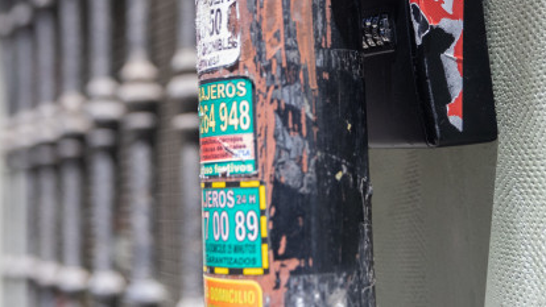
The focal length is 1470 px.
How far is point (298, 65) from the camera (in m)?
0.774
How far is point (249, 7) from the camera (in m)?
0.773
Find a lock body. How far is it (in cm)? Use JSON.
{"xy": [425, 52], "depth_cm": 84.2}
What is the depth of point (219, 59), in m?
0.781
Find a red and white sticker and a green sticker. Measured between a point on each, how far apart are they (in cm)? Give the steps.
Red and white sticker: pixel (441, 15), depth ≈ 86.0 cm
Green sticker: pixel (227, 128), depth ≈ 77.5 cm
Difference across the image ≈ 13.4 cm
Depth difference = 86.0 - 77.5 = 8.5 cm
Straight-line distance = sqrt(difference across the image^2 + depth difference^2) = sqrt(13.4^2 + 8.5^2) = 15.9 cm
